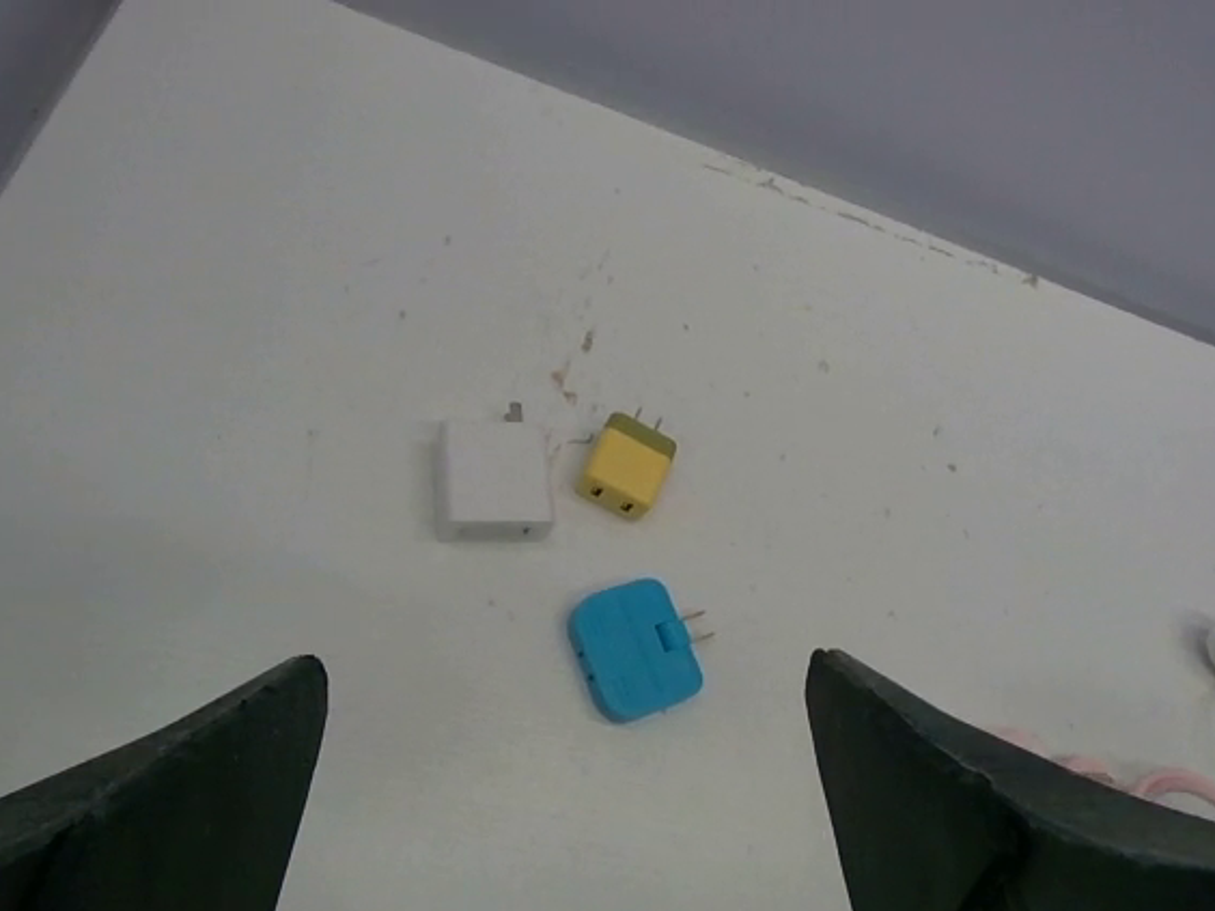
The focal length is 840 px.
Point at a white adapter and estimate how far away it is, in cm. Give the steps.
Position in the image: (494, 464)
Endpoints: (494, 421), (494, 539)
Apparent span = 539 - 421 = 118 px
Actual span ~ 6.1 cm
Depth = focal length * actual span / apparent span = 840 * 6.1 / 118 = 43.4 cm
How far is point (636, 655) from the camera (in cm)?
41.3
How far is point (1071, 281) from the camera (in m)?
0.710
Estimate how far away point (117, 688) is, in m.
0.348
